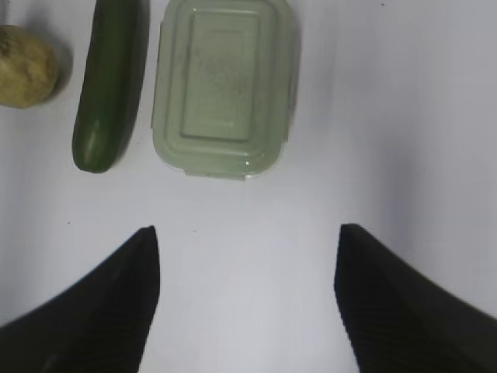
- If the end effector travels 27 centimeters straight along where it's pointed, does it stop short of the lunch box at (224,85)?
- Nope
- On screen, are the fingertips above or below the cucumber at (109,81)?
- Below
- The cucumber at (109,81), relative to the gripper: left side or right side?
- Left
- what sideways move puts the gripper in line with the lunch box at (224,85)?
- Left by 1.2 centimeters
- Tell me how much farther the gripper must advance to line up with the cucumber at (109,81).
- ~21.9 centimeters
